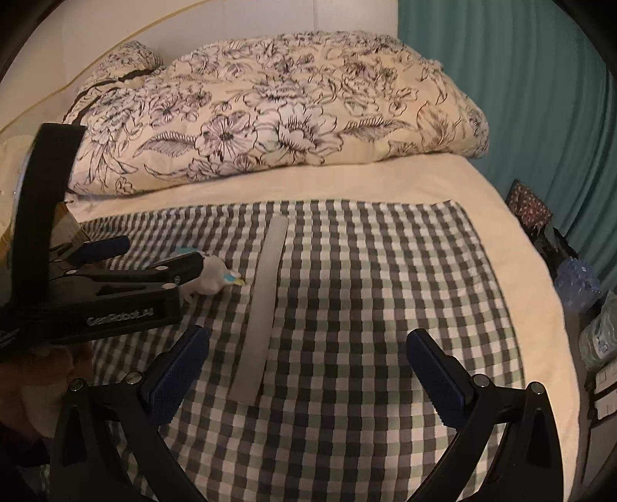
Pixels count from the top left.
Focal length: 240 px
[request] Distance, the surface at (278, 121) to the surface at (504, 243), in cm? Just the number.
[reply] 36.8
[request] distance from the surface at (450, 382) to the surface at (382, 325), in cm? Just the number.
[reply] 12.0
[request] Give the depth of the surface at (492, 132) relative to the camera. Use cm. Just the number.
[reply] 85.0
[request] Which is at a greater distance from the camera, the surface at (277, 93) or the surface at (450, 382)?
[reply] surface at (277, 93)
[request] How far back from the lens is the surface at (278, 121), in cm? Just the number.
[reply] 32.2
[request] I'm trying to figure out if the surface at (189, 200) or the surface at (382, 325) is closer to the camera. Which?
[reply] surface at (382, 325)
